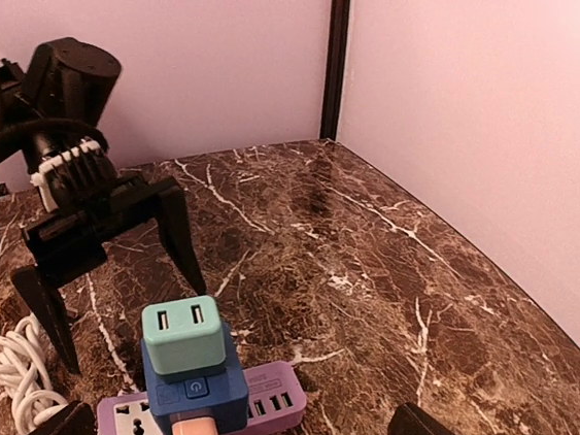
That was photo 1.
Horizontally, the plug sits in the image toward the left.
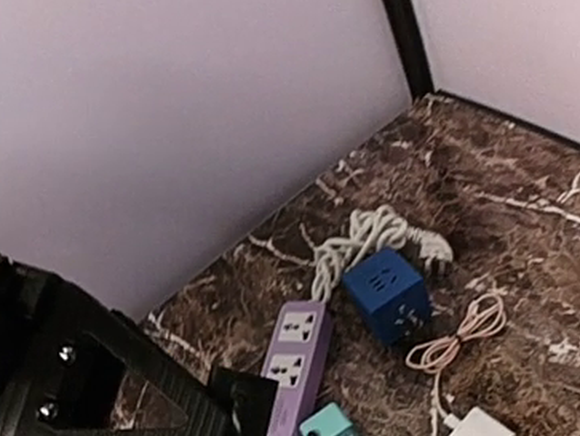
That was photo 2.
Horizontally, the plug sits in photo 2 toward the right.
